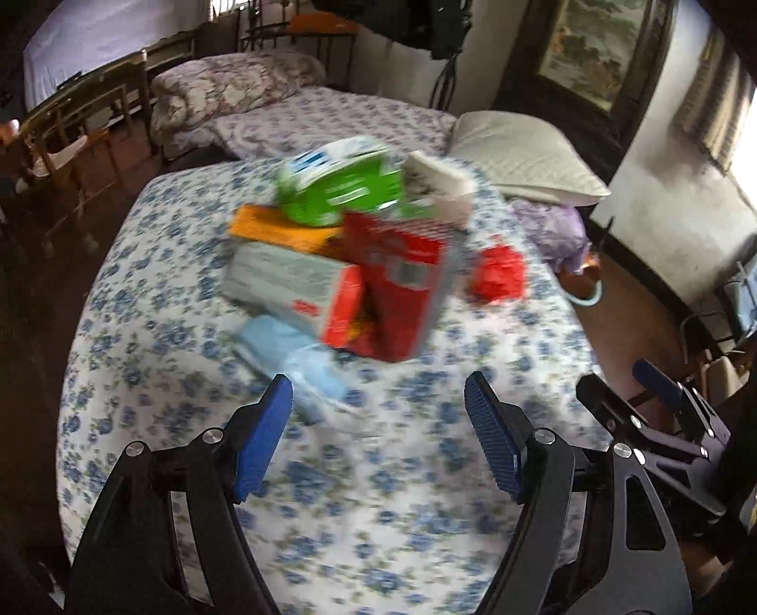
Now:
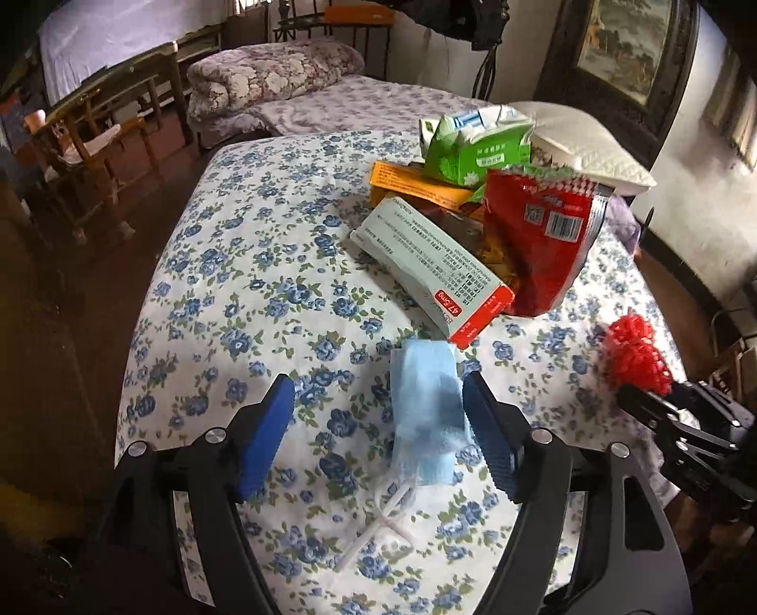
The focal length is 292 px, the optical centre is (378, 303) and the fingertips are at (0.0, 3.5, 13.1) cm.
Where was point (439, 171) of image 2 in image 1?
[290, 216]
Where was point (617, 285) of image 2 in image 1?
[527, 316]
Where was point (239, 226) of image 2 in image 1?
[146, 267]
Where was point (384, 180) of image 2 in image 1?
[243, 227]
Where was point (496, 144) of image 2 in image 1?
[350, 180]
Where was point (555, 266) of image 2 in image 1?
[404, 313]
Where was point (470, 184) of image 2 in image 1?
[332, 223]
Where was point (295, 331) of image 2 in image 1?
[172, 369]
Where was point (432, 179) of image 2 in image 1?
[290, 222]
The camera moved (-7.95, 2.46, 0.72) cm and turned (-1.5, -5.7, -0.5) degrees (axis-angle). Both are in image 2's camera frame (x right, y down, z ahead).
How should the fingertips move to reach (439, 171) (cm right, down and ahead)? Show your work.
Same point in image 1: (290, 216)
Lens distortion: too large to triangulate
Depth ≈ 17.5 cm
Right of the camera ≈ 4.0 cm
Down from the camera ≈ -8.6 cm
From the fingertips = (right, down, depth) - fingertips = (4.0, -8.6, 17.5) - (0.0, 3.5, 13.1) = (4.0, -12.1, 4.4) cm
Between the fingers? no
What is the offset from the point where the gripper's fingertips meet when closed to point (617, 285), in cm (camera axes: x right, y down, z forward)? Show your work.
Same point in image 1: (527, 316)
Lens distortion: too large to triangulate
Depth ≈ 21.7 cm
Right of the camera ≈ 23.6 cm
Down from the camera ≈ -1.7 cm
From the fingertips = (right, down, depth) - fingertips = (23.6, -1.7, 21.7) - (0.0, 3.5, 13.1) = (23.6, -5.2, 8.6) cm
Between the fingers? no
